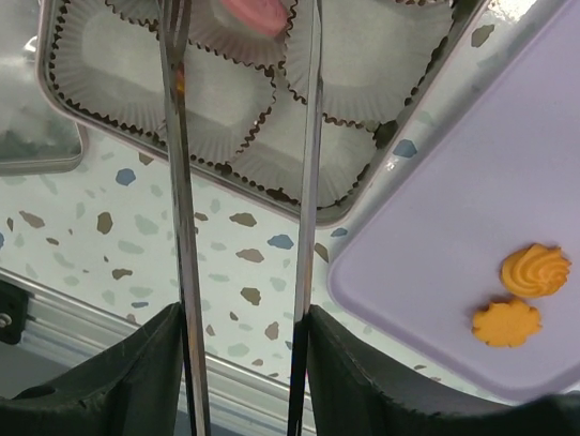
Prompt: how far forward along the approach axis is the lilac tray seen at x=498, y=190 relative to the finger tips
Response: About 12.2 cm along the axis.

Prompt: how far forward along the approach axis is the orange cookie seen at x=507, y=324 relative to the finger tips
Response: About 7.8 cm along the axis.

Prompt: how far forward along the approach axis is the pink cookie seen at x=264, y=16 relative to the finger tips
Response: About 14.4 cm along the axis.

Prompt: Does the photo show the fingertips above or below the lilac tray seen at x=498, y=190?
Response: In the photo, the fingertips are below the lilac tray seen at x=498, y=190.

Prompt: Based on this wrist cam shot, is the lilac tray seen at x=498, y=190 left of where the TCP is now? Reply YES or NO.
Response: NO

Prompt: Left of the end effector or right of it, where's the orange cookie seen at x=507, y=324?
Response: Pretty sure it's right.

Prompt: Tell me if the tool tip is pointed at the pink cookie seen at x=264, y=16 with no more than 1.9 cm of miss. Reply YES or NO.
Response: NO

